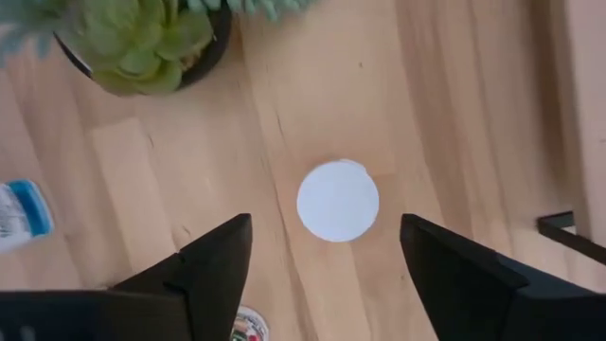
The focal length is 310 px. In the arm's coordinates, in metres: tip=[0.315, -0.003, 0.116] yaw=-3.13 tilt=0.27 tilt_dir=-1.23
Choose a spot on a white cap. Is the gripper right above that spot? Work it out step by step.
White cap: pixel (338, 201)
Going straight down, the gripper lands at: (330, 196)
Offset right in the picture ~ 0.005 m
Offset up in the picture ~ -0.002 m
Picture right, in the arm's axes = (cos(yaw), sin(yaw)) = (cos(-3.13), sin(-3.13)) = (-1.000, -0.012)
Picture up, in the arm's axes = (-sin(yaw), cos(yaw)) = (0.012, -1.000)
Move = offset right * picture right + offset up * picture up = 0.005 * (-1.000, -0.012) + (-0.002) * (0.012, -1.000) = (-0.005, 0.002) m
Goal = tip + move = (0.315, -0.003) + (-0.005, 0.002) = (0.310, -0.001) m
Distance to move = sqrt((-0.005)**2 + 0.002**2) = 0.005 m
Lined up (within 0.02 m)? 0.005 < 0.02, so yes
